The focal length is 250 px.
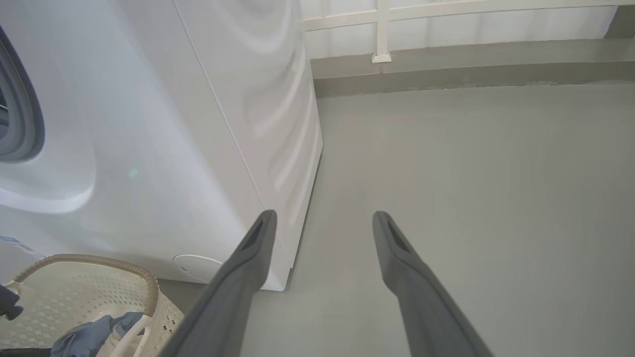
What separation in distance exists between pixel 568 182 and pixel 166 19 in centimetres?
69.9

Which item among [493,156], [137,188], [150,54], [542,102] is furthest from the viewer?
[542,102]

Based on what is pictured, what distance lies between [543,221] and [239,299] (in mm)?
561

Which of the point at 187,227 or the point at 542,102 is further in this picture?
the point at 542,102

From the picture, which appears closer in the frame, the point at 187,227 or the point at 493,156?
the point at 187,227

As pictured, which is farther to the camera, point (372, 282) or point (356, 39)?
point (356, 39)

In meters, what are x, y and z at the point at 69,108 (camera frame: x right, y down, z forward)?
(-0.210, -0.060, 0.198)

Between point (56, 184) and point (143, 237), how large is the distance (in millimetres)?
121

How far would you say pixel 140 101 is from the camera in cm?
16.3

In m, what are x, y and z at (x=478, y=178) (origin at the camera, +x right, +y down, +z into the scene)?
(0.350, 0.000, 0.525)

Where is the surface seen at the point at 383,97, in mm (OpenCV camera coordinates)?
(235, -289, 865)

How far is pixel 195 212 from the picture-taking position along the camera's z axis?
0.253m

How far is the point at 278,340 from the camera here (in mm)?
360

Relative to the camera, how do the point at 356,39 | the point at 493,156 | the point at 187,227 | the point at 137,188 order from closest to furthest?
1. the point at 137,188
2. the point at 187,227
3. the point at 493,156
4. the point at 356,39

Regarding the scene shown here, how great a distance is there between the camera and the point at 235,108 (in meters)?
0.241

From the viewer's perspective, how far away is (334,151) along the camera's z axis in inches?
26.65

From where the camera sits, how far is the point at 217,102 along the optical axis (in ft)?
0.700

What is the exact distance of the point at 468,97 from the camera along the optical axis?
78.1 cm

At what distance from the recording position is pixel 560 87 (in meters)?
0.745

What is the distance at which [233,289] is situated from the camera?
6.9 centimetres

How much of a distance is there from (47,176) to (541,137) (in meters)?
0.938

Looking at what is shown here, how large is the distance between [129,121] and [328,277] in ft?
1.172

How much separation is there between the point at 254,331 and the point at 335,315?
128 mm
